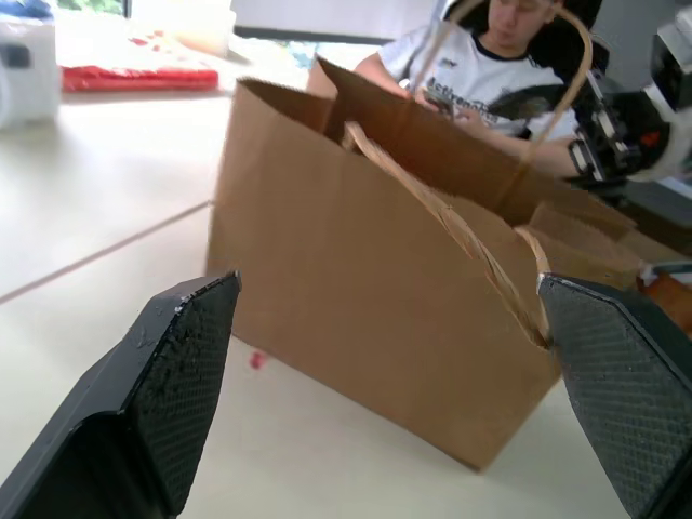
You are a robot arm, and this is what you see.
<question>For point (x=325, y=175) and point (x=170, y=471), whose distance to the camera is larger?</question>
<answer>point (x=325, y=175)</answer>
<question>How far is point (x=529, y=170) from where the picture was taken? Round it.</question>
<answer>about 30 cm</answer>
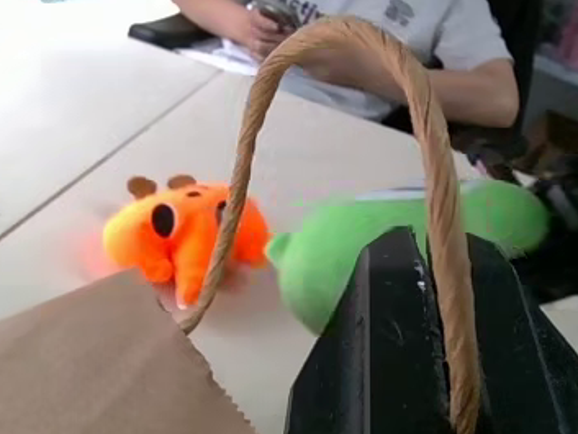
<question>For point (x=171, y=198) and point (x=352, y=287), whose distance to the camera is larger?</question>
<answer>point (x=171, y=198)</answer>
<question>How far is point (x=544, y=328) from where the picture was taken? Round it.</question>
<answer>about 7 cm</answer>
